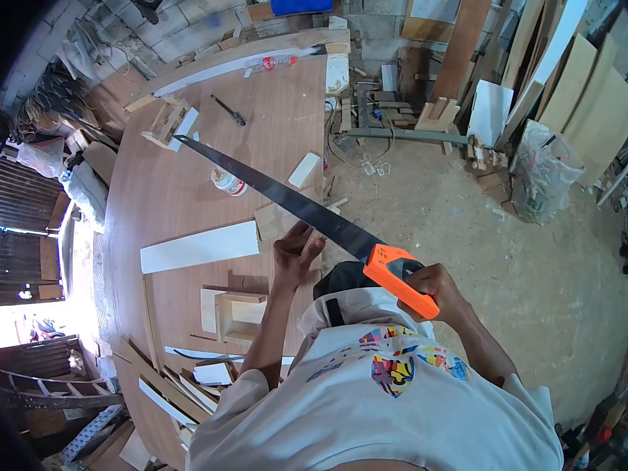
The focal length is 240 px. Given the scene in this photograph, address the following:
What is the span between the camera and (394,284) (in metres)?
0.295

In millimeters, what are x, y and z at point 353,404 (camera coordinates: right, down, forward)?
(36, 173, 201)

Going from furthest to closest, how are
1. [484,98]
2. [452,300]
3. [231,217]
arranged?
[484,98] → [231,217] → [452,300]

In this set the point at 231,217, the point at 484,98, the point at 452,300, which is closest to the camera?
the point at 452,300

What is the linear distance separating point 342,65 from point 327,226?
2.739ft

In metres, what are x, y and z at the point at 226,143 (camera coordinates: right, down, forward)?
(-0.347, -0.359, 0.855)

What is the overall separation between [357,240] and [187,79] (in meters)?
1.263

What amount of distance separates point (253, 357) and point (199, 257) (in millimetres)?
553

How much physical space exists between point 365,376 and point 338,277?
1.065 feet

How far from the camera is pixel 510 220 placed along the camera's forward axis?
1331 mm

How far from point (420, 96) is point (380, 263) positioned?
65.52 inches

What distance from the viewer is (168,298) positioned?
2.756ft

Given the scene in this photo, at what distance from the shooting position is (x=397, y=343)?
0.325 m

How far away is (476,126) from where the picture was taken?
4.300 ft

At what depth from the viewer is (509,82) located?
3.187ft

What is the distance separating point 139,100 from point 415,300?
166.0 cm

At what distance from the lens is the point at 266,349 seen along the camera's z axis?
1.281 feet

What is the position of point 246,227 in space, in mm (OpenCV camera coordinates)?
(-227, -26, 789)

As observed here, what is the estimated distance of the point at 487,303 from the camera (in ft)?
4.289

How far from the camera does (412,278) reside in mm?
327

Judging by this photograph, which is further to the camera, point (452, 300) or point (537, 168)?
point (537, 168)

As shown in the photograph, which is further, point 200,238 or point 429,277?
point 200,238

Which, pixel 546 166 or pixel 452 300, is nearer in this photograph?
pixel 452 300
